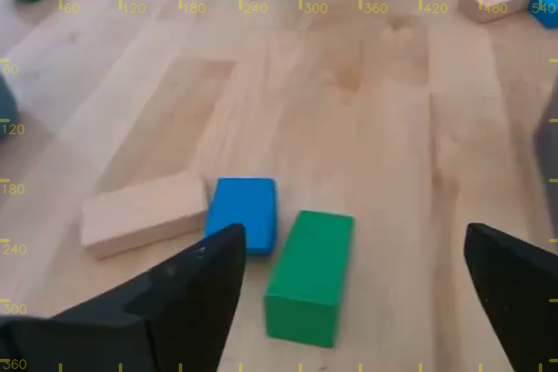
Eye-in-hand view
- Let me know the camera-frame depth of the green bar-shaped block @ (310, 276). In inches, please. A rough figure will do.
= 6
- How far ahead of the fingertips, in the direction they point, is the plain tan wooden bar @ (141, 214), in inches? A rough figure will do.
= 3
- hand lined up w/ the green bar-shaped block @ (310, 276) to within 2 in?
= yes
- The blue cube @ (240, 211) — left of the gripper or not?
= yes
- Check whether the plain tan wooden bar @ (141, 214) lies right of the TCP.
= no
